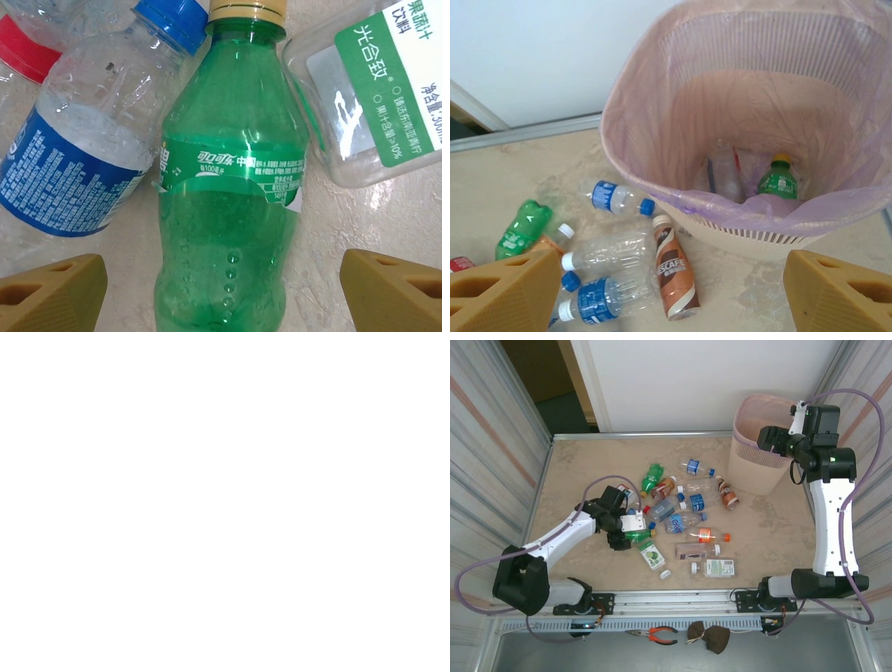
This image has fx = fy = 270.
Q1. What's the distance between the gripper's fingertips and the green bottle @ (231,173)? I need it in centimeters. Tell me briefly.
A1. approx 3.2 cm

